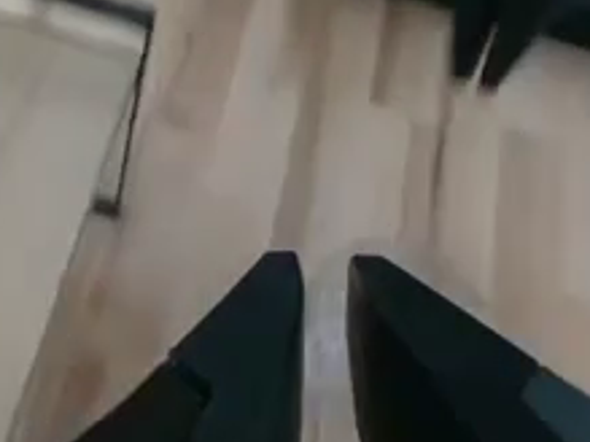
The spot at pixel (x=575, y=125) has a depth from the camera of 0.587 metres.
The spot at pixel (x=499, y=14) has a depth from the camera of 0.274 metres.
The spot at pixel (x=499, y=402) has a depth from the camera of 0.070 metres.
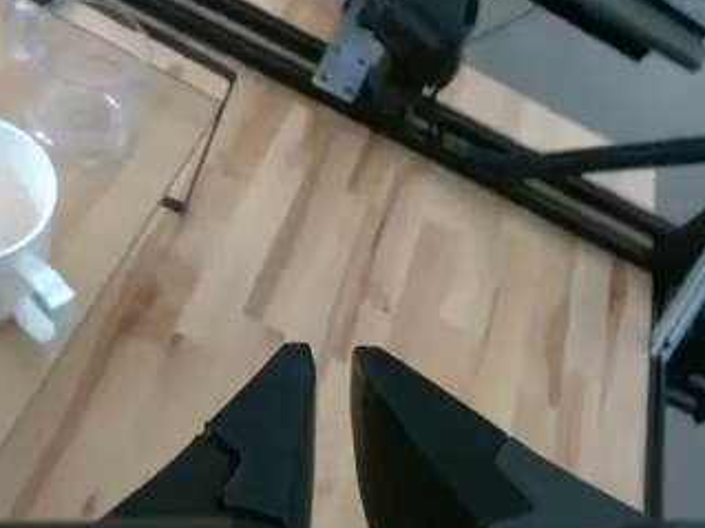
The spot at pixel (x=500, y=489) has a depth from the camera of 0.065 metres.
The spot at pixel (x=283, y=277) has a depth from the camera of 0.654 metres.
The spot at pixel (x=343, y=323) has a depth from the camera of 0.655 metres.
